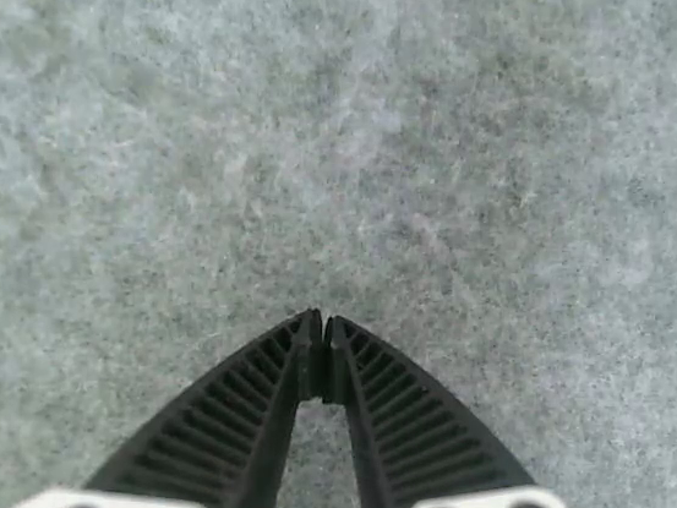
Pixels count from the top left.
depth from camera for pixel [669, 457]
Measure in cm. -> Roughly 14.9 centimetres
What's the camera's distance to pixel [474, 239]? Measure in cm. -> Roughly 14.1 centimetres
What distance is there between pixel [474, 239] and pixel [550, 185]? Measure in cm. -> Roughly 2.6 centimetres
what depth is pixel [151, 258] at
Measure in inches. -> Roughly 5.0 inches
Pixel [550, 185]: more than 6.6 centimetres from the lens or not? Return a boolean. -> True
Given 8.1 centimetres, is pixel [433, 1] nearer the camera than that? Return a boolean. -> False
